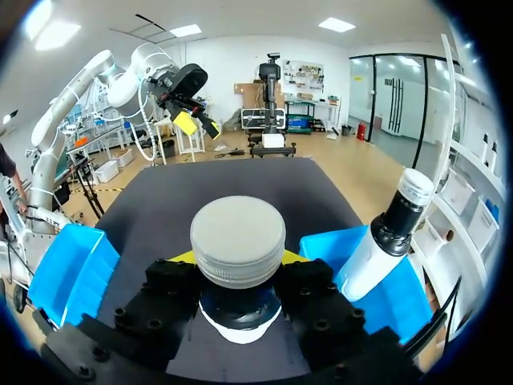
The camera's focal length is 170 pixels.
Q: To pick up the cap seen at (237, 232), how wide is it across? Roughly is fine.
A: 4cm
Q: I'd like the distance from the camera to the cap seen at (237, 232). Roughly is fine.
A: 7cm
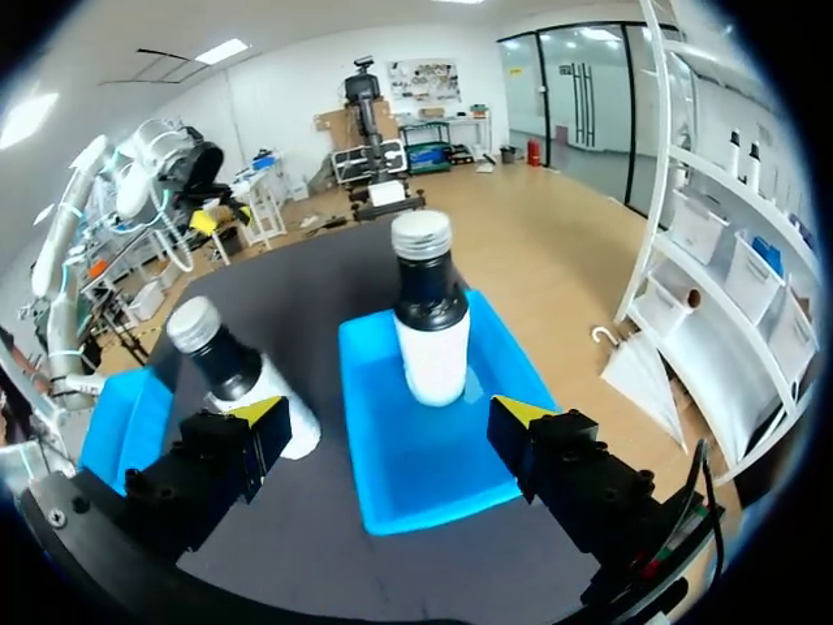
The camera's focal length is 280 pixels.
Q: To pick up the bottle seen at (432, 319), how wide is it across? Roughly is fine.
A: 6cm
Q: I'd like the distance from the camera to the bottle seen at (432, 319). Roughly is fine.
A: 20cm
